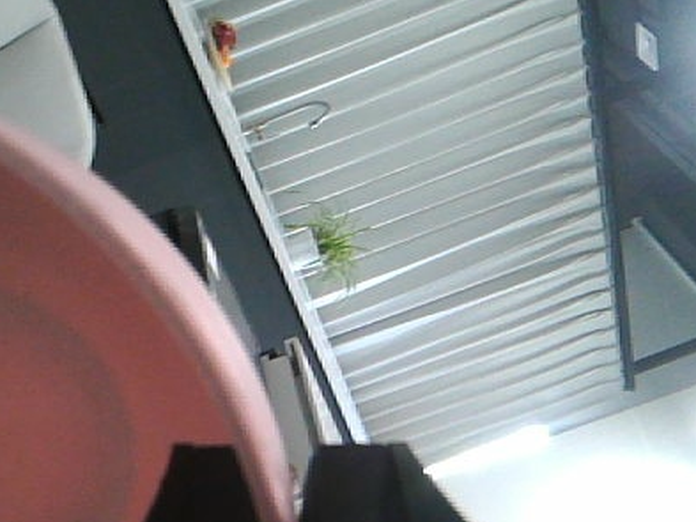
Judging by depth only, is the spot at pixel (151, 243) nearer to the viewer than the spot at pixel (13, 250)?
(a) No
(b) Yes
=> b
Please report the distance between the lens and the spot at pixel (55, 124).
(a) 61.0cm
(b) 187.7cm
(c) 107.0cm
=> c
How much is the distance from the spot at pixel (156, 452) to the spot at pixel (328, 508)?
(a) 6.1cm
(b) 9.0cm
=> a
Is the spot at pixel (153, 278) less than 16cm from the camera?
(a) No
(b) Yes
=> b
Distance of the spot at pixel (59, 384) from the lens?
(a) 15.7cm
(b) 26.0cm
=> a
